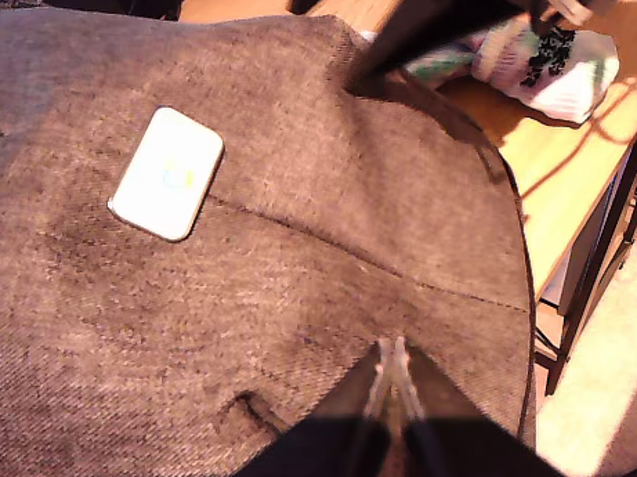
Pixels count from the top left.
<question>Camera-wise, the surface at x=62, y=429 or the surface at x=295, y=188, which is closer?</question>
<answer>The surface at x=62, y=429</answer>
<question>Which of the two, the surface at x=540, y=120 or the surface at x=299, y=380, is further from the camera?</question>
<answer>The surface at x=540, y=120</answer>
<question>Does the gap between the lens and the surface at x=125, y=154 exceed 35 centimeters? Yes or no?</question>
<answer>No</answer>
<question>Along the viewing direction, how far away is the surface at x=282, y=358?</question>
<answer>19.0 centimeters</answer>
